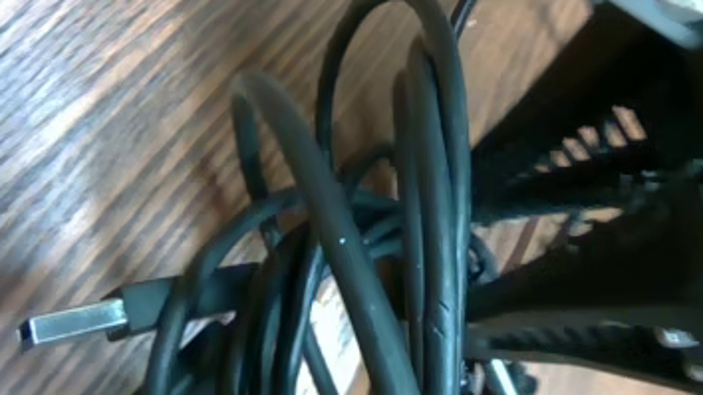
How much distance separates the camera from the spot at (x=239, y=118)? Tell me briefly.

The spot at (x=239, y=118) sits about 0.156 m away.

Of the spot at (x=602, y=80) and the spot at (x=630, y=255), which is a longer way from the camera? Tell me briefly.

It would be the spot at (x=602, y=80).

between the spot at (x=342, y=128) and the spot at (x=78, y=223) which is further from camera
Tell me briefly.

The spot at (x=342, y=128) is more distant.

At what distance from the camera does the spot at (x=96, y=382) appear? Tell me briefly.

0.145 m, roughly.

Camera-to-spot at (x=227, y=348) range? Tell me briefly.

I'd say 0.131 m.

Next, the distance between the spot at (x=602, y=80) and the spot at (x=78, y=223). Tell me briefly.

My estimate is 0.114 m.

